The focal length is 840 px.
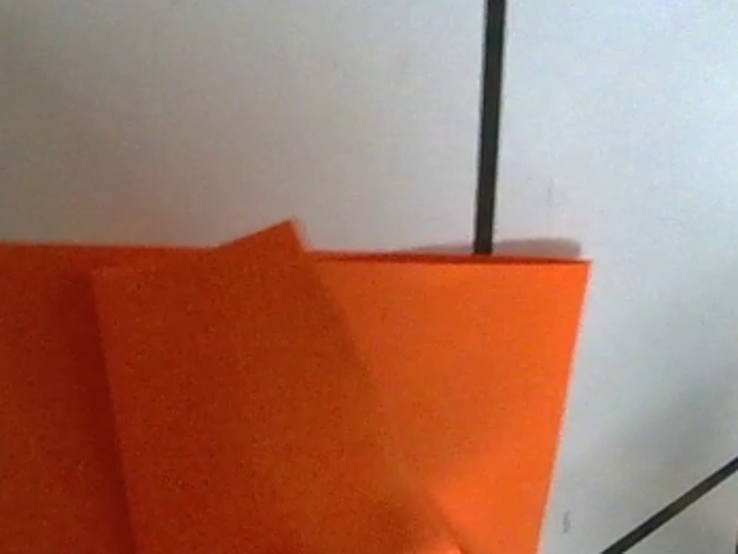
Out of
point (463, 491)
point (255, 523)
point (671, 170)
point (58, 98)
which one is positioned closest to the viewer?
point (58, 98)

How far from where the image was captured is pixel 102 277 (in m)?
0.073

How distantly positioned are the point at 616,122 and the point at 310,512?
0.071m

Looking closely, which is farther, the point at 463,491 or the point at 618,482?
the point at 618,482

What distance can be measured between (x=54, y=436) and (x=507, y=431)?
0.216ft

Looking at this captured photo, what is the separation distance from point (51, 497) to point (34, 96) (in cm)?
3.5

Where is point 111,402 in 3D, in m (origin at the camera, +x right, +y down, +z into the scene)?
(-0.024, 0.012, 0.077)

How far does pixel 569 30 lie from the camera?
0.363 feet

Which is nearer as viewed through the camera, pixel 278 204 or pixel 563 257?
pixel 278 204

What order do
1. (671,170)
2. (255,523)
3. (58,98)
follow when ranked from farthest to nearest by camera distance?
(671,170)
(255,523)
(58,98)

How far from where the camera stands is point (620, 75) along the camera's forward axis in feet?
0.396

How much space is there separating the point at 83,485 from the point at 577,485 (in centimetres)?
8.8

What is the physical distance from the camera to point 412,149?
0.315 feet

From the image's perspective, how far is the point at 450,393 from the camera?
108 mm

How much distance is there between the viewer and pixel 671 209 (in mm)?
139

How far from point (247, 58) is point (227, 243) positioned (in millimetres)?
17

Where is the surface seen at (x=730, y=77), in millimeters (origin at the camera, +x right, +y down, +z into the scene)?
(62, -34, 143)

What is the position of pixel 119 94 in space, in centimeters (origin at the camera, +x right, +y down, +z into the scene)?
(-2.1, -1.5, 7.2)

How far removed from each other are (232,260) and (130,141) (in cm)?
1.5

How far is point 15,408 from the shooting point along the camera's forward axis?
7.1 cm

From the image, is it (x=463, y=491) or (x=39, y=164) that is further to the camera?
(x=463, y=491)

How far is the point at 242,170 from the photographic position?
81mm

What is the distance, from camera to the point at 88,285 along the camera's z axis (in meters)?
0.073
